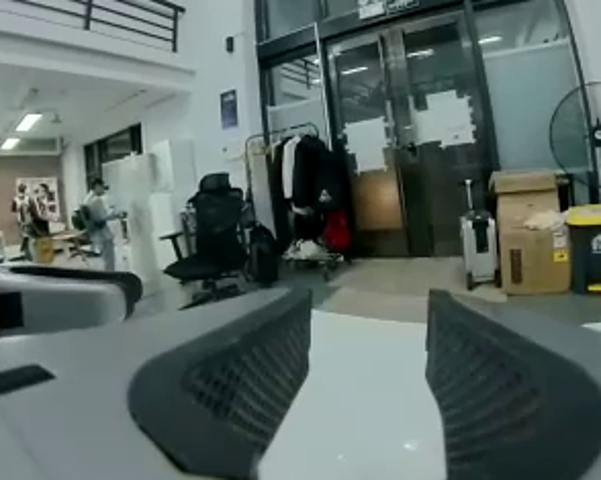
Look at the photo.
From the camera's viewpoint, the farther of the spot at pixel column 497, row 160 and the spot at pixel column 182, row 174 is the spot at pixel column 182, row 174.
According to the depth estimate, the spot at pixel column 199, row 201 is 284 centimeters from the camera.
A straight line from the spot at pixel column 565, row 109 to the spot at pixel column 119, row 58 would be 478 centimeters long.
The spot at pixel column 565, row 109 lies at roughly 191 centimeters from the camera.
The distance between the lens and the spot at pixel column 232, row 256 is 271 centimeters.
